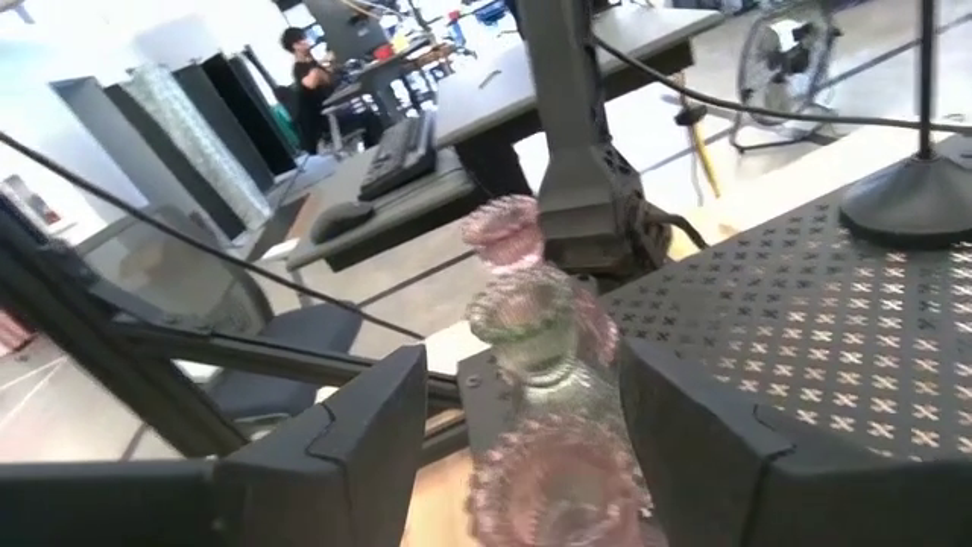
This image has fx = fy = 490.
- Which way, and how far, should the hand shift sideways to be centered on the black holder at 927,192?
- right by 204 mm
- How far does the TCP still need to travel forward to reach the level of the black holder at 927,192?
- 138 mm
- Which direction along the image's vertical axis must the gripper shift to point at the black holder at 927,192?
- up
